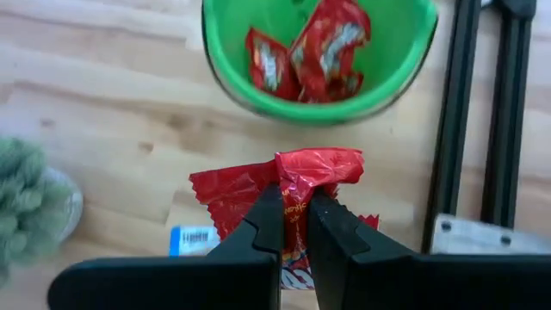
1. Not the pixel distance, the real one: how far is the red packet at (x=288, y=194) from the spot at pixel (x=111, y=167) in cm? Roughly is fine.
32 cm
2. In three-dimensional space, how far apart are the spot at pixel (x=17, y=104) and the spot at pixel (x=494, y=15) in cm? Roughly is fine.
61 cm
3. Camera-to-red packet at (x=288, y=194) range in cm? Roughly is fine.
9 cm
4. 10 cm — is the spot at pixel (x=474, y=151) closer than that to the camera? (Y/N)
N
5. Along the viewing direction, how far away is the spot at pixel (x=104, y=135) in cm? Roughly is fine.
35 cm
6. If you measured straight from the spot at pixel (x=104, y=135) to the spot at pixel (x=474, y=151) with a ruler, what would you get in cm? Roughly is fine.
44 cm
